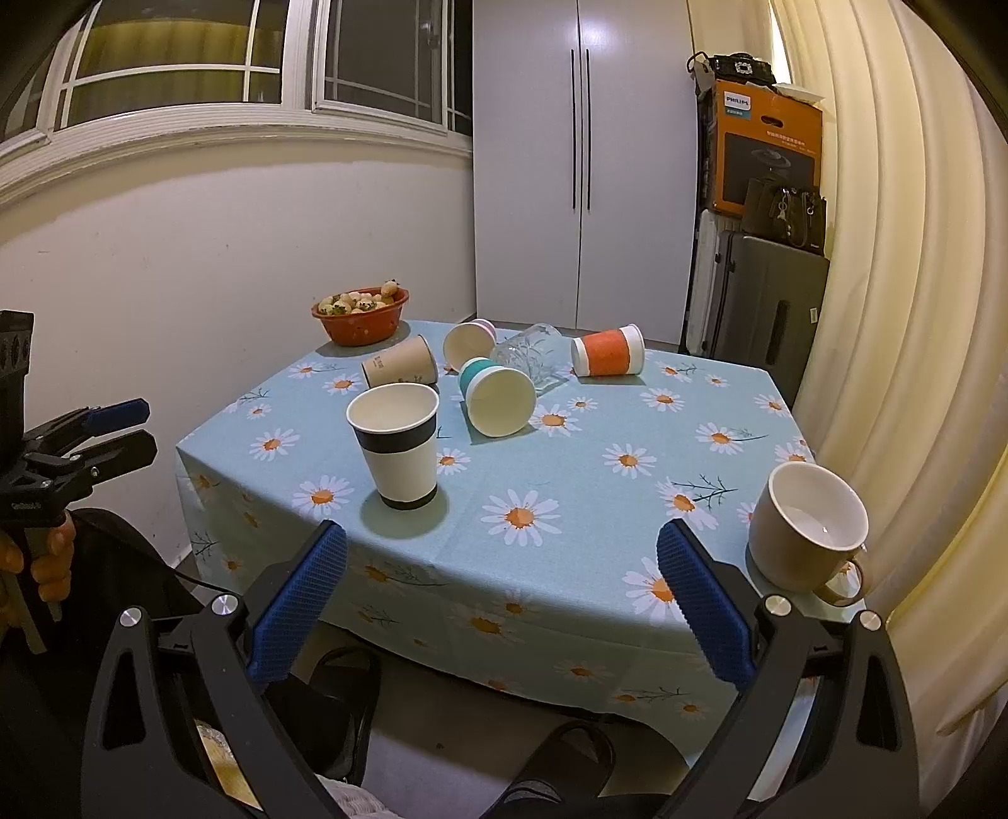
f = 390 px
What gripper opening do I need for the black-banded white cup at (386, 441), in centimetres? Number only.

5.9

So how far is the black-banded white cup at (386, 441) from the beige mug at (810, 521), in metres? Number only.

0.373

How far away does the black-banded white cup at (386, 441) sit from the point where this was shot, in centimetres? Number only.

27.6

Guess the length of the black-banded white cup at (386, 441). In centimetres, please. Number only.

10.6

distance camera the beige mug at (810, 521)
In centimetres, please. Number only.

25.6

